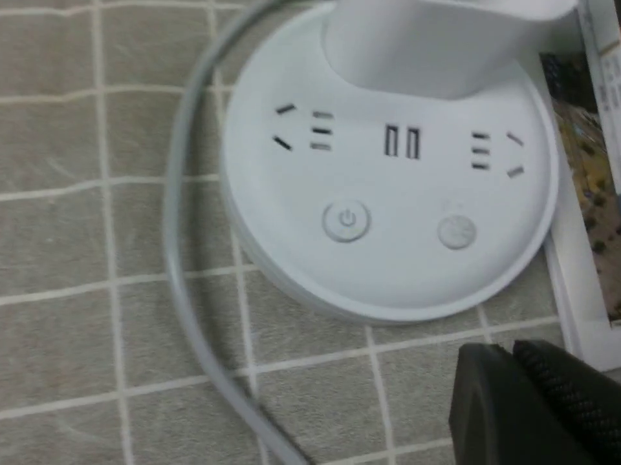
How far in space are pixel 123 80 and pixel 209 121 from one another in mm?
41

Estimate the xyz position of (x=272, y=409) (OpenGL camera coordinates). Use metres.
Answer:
(-0.015, -0.068, -0.224)

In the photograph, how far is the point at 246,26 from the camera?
26.6 centimetres

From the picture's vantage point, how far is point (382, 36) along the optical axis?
0.197 meters

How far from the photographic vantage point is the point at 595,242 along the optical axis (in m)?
0.260

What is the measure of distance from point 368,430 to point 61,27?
212 mm

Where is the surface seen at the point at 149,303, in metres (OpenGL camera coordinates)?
(-0.063, -0.028, -0.225)

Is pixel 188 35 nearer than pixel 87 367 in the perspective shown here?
No

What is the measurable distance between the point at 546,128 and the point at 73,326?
8.11 inches

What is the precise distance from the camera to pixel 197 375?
8.72 inches

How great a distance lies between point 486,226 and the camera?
0.758 feet

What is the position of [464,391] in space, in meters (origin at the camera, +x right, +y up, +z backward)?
(0.030, -0.031, -0.114)

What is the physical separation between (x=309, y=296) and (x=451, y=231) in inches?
2.37

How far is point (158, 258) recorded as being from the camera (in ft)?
0.755

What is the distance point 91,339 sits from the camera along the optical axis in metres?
0.218

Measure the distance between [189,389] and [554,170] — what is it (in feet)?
0.560

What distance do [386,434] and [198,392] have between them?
0.075m

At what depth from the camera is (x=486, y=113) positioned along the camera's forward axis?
24.5 cm

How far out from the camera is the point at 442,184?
0.232 meters

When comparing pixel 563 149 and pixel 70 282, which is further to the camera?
pixel 563 149

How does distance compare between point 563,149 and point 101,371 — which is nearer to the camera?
point 101,371
